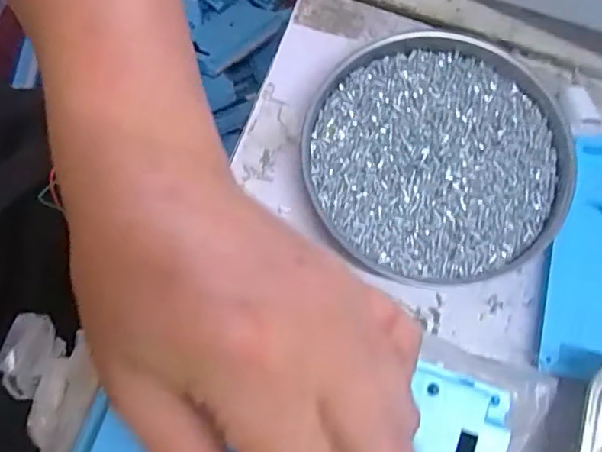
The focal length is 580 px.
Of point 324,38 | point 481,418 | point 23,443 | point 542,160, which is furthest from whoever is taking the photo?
point 23,443

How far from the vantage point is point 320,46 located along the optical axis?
33.1 cm

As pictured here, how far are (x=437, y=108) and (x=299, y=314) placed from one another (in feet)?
0.628

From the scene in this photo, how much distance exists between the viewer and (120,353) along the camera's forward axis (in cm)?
15.8

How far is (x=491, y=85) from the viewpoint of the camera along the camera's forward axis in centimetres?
30.9

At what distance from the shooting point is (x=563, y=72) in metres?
0.323

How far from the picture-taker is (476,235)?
28.9cm

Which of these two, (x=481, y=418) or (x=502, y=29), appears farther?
(x=502, y=29)

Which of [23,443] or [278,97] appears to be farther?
[23,443]

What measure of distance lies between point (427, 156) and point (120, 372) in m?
0.201

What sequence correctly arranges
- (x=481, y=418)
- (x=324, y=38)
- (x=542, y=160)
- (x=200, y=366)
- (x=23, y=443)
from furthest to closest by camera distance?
1. (x=23, y=443)
2. (x=324, y=38)
3. (x=542, y=160)
4. (x=481, y=418)
5. (x=200, y=366)

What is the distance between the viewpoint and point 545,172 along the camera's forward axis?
295mm

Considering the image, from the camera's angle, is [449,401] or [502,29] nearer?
[449,401]

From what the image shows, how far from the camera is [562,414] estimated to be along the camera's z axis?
26.6 centimetres

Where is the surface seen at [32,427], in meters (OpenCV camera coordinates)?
(-0.114, 0.086, 0.252)

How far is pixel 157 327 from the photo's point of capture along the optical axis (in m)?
0.145

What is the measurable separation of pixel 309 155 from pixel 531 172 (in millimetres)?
117

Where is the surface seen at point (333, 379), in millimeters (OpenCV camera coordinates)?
(8, 41, 152)

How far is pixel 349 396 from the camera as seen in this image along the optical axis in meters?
0.154

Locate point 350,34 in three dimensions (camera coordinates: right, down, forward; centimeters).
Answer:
(2.9, -11.1, 33.3)

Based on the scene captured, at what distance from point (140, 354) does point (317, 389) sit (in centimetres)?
4.7

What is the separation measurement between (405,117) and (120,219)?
185 millimetres

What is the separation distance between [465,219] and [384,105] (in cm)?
7.4
